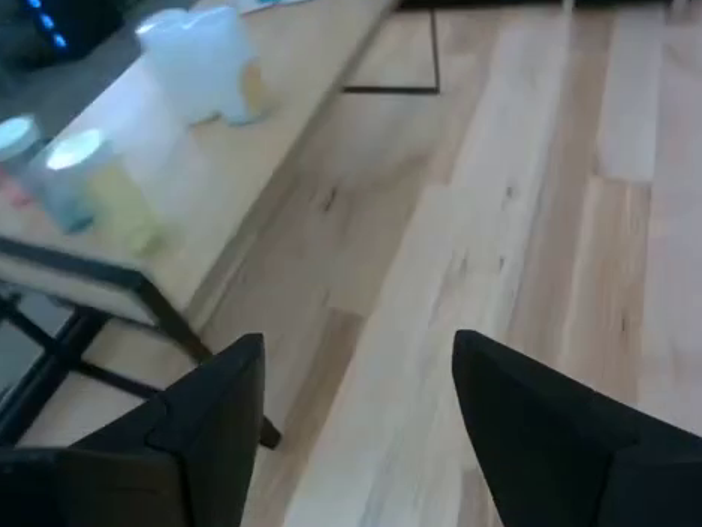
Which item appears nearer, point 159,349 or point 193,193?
point 193,193

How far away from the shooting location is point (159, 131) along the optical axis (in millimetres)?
317

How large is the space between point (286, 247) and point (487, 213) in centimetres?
17.4

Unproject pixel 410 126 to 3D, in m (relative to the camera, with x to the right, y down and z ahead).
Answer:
(0.061, -0.141, 0.507)

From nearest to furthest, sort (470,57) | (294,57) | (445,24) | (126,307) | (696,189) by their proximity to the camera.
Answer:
(126,307), (294,57), (696,189), (470,57), (445,24)

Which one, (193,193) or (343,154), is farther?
(343,154)

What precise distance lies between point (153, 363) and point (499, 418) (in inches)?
13.89

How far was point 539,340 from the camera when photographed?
33.3cm

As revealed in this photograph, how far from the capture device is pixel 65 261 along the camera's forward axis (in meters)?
0.20

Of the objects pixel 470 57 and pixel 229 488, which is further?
pixel 470 57

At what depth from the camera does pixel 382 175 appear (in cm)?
46.9

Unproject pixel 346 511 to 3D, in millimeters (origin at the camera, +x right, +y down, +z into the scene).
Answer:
(-3, 148, 286)

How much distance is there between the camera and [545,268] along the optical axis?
0.37 metres

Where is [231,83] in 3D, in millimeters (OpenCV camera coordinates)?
(-71, -107, 283)

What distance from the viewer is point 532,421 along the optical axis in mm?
76

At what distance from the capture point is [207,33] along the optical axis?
26.6cm

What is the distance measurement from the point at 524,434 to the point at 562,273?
1.024ft

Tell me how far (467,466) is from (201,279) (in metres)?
0.19

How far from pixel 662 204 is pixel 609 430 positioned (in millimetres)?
385

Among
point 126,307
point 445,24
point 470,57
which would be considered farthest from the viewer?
point 445,24

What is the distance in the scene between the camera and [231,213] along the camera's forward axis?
0.820 ft

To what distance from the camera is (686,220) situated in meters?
0.37

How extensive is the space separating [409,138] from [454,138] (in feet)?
0.14
